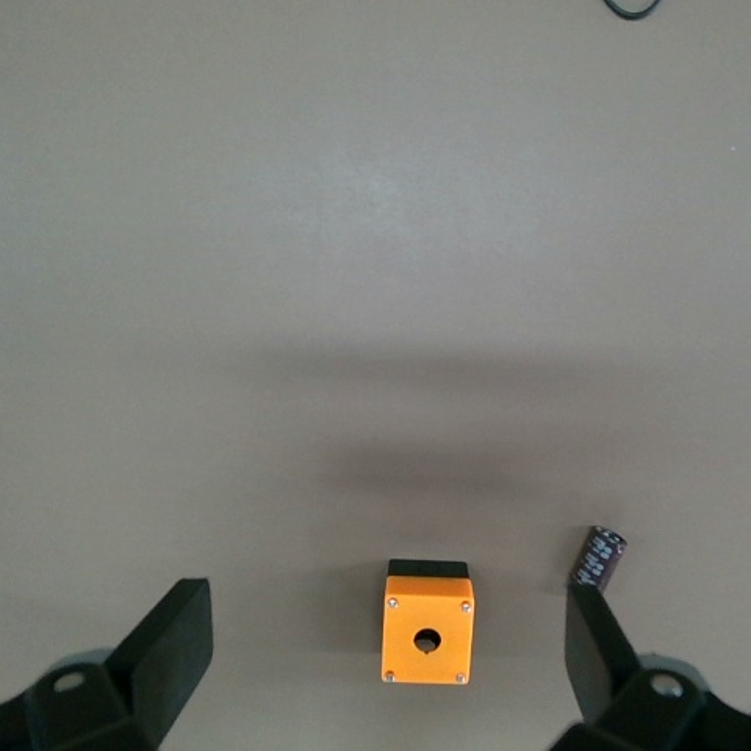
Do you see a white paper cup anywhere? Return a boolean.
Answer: false
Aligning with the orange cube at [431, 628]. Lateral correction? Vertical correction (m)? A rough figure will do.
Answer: right 0.01 m, then down 0.18 m
